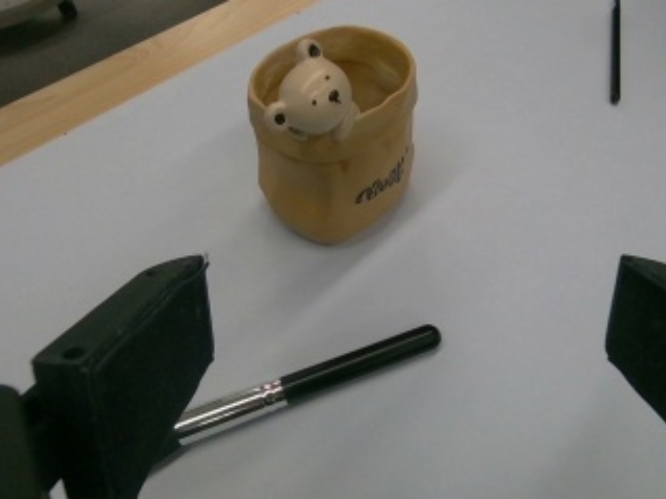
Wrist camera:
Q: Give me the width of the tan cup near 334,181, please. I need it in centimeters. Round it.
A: About 7 cm
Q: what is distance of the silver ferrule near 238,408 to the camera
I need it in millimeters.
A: About 194 mm
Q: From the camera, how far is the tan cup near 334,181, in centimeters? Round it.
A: About 20 cm
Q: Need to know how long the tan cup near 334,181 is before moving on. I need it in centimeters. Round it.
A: About 10 cm
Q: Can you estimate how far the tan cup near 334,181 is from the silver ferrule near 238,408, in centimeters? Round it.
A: About 11 cm
